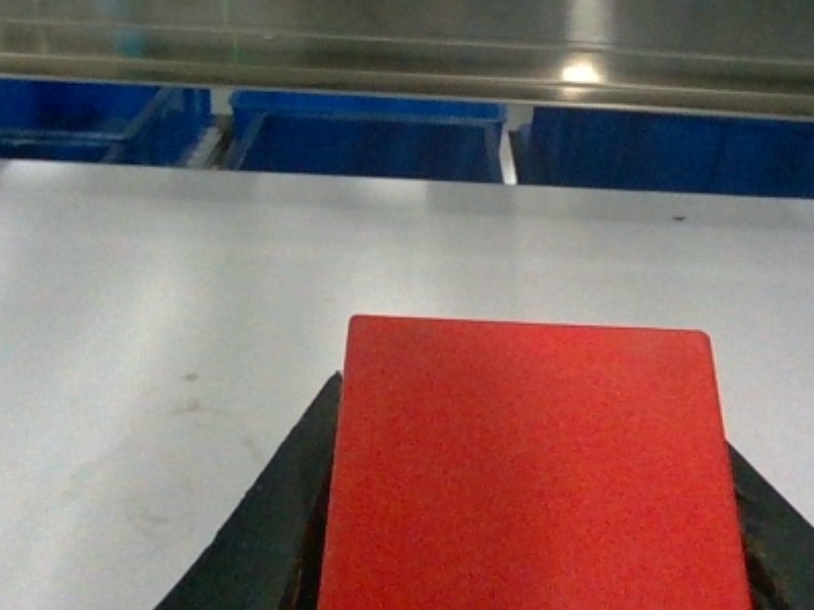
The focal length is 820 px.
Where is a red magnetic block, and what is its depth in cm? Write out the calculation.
Pixel: (534, 521)
Endpoints: (330, 505), (733, 505)
Apparent size = 733 - 330 = 403 px
Physical size ≈ 3.7 cm
Depth = focal length * physical size / apparent size = 820 * 3.7 / 403 = 7.5 cm
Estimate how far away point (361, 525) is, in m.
0.069
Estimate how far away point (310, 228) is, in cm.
49.2
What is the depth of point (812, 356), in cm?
43.2
